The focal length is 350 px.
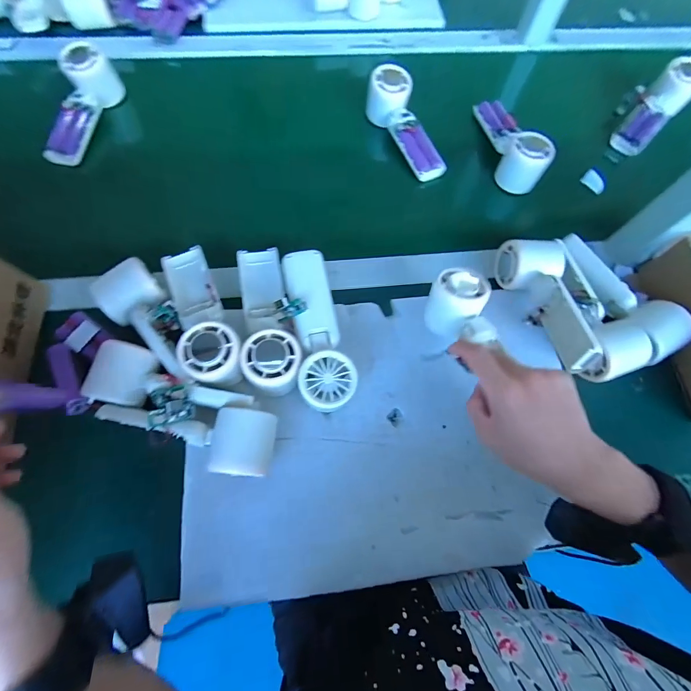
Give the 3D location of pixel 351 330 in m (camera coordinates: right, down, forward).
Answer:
(0.007, -0.017, 0.388)

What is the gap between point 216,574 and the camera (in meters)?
0.317

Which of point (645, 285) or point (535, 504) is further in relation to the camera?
point (645, 285)

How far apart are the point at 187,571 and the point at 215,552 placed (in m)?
0.028

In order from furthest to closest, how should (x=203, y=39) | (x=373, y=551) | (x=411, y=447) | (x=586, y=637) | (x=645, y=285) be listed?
(x=203, y=39) > (x=645, y=285) > (x=411, y=447) > (x=373, y=551) > (x=586, y=637)

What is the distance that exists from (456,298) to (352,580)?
283 millimetres

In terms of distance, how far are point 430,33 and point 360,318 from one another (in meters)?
0.556

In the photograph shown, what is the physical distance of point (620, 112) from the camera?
0.550 m

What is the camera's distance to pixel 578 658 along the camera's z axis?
22.4 centimetres

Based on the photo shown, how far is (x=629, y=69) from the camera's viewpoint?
1.869ft

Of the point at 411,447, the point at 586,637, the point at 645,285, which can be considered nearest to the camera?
the point at 586,637

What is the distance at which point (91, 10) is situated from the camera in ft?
1.741

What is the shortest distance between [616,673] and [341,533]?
205mm

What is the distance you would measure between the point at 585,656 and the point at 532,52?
2.678ft

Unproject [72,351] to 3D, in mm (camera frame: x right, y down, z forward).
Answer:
(-283, 6, 358)

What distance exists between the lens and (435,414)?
367mm

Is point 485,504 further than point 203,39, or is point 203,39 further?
point 203,39

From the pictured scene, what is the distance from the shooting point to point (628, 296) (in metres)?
0.384

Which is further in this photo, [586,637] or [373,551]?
[373,551]

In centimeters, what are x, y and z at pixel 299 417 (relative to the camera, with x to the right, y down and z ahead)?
(-4.7, 7.4, 35.4)

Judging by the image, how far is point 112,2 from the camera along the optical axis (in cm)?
54.7

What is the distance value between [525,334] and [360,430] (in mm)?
222

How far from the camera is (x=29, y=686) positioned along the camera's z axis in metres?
0.198
